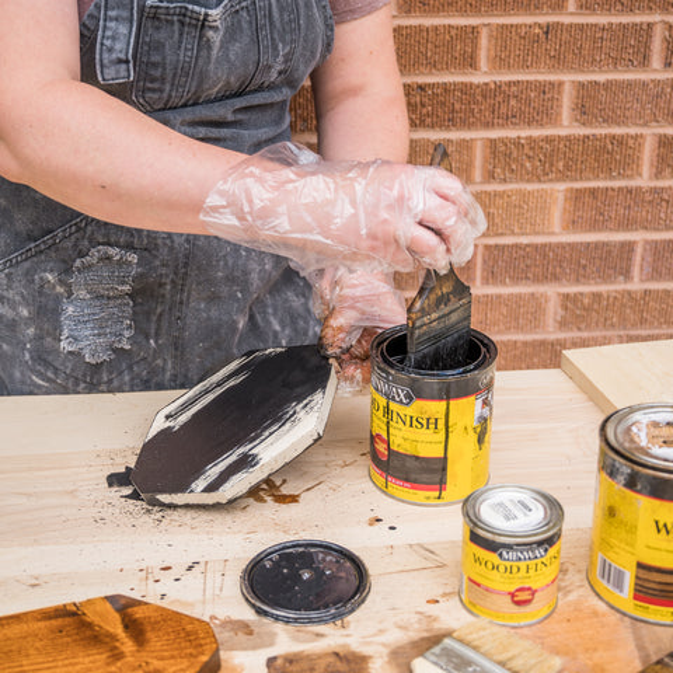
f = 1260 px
Input: What is the length of the round metal lid at (304, 582) at its widest or tallest, whichever is longer? Give it in m.
Output: roughly 0.095 metres
Input: Before the grasp: does the stain can at (429, 422) fit within a 0.058 metres grip aperture? (yes/no)
Output: no
Input: Let me know the length of the red brick at (569, 46). Give it in m.
Output: roughly 0.205 metres
Input: camera to the paintbrush at (438, 314) distance pls
Give it in m.
Output: roughly 1.014 metres
Input: Do you know how wide the paintbrush at (438, 314) is? Give it in m.
Output: roughly 0.052 metres
Input: Depth estimate for the clear plastic glove at (344, 211), please. Give it in m.
Output: roughly 1.058 metres
Input: If you measured from the camera, would the red brick at (569, 46) or the stained wood piece at (236, 428) be closer?
Output: the stained wood piece
